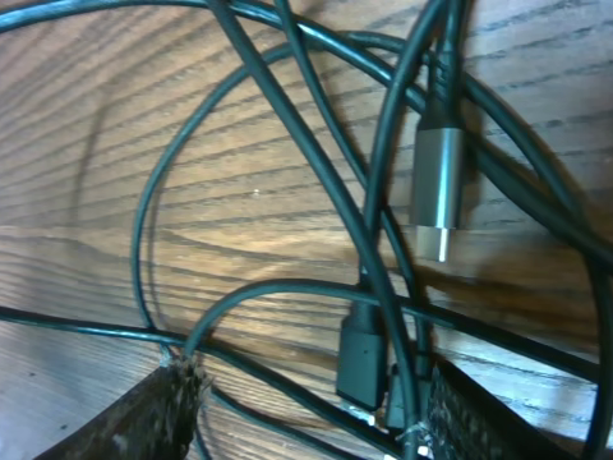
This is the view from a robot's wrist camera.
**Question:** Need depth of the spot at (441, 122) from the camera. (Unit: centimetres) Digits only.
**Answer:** 9

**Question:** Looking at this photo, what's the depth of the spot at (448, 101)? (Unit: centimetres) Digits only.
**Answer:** 9

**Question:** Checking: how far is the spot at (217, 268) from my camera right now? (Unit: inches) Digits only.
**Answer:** 6

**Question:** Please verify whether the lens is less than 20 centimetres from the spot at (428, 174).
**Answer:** Yes

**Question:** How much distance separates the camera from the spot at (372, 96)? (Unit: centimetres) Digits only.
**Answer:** 11

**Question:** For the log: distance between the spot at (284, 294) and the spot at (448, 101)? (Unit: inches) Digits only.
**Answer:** 3

